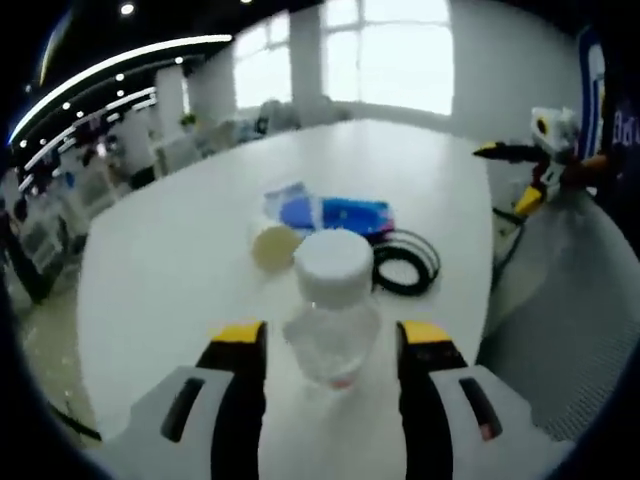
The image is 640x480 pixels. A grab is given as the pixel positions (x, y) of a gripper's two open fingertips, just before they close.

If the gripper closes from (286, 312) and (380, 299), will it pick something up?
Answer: Yes

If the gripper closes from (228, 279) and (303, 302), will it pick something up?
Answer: No

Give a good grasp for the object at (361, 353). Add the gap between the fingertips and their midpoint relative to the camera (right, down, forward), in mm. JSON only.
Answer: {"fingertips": [[276, 307], [390, 309]], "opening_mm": 54, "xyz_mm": [3, 35, 94]}

